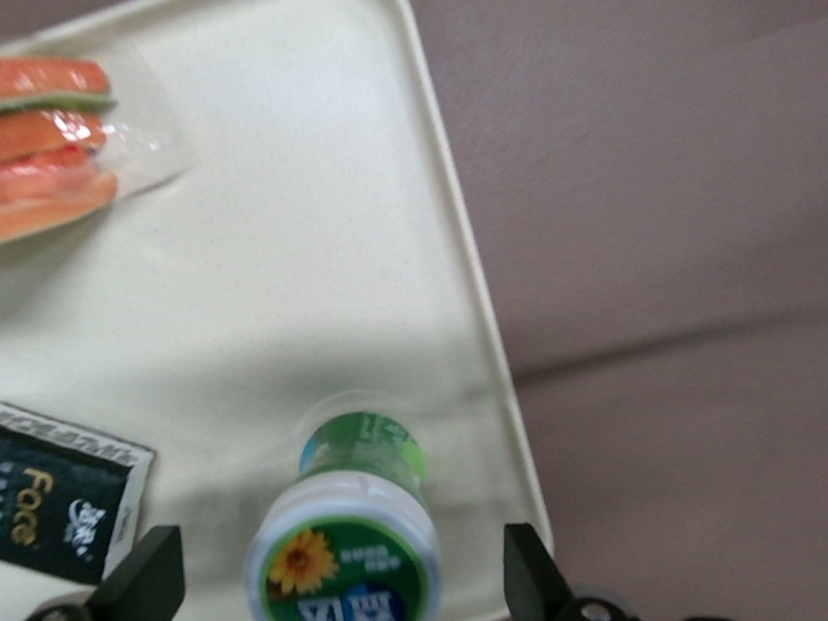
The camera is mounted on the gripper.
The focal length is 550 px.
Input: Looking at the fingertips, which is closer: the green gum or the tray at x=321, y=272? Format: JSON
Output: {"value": "green gum"}
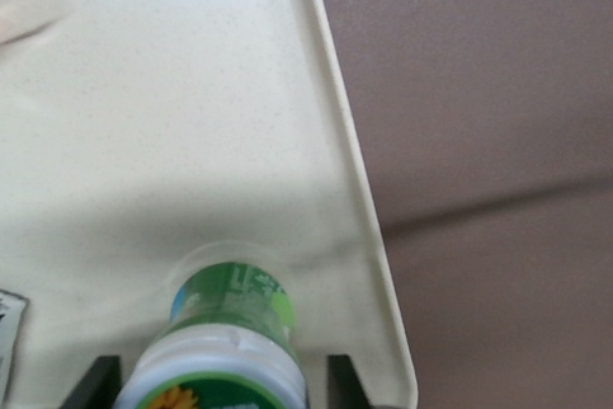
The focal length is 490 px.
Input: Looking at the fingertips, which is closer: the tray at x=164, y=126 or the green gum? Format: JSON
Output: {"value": "green gum"}
